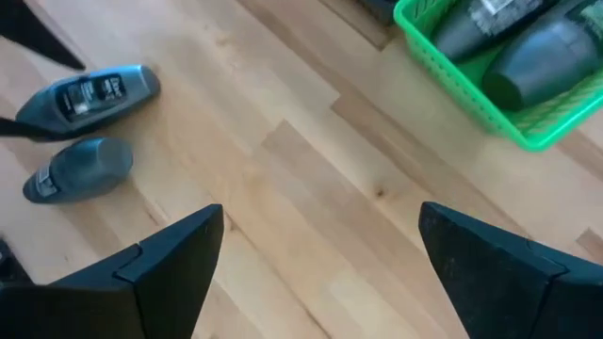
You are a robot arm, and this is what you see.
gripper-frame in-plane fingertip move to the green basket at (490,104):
right by 9.1cm; up by 3.0cm
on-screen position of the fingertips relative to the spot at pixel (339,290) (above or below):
above
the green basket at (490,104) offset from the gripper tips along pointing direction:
6.9cm
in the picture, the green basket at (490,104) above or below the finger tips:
above
